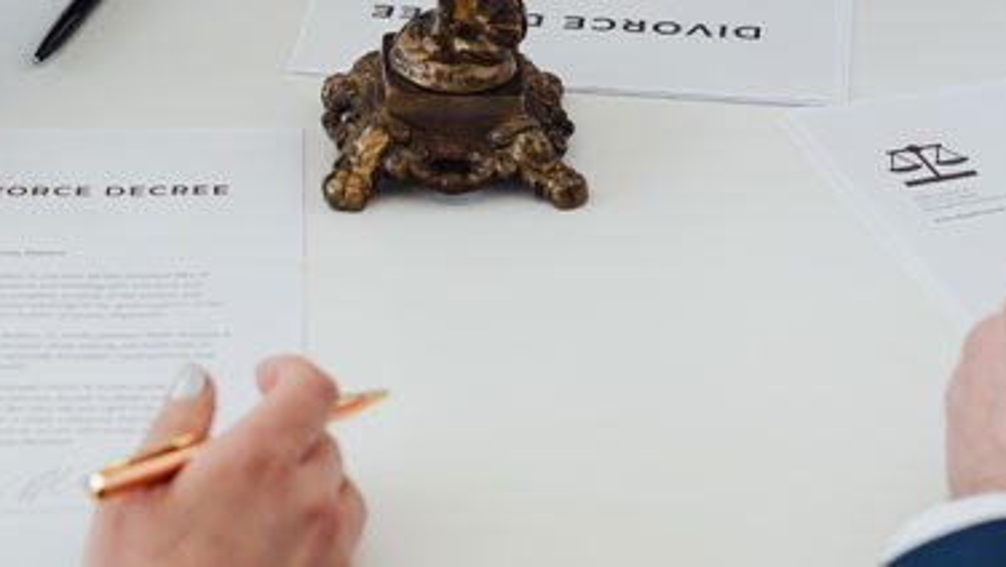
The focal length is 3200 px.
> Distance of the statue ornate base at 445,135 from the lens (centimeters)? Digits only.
109.8
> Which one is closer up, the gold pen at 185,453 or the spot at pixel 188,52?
gold pen at 185,453
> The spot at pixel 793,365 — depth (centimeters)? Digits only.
101.9
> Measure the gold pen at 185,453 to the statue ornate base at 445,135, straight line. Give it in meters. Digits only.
0.216
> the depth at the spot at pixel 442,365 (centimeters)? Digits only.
101.6
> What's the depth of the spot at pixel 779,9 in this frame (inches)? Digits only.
48.3
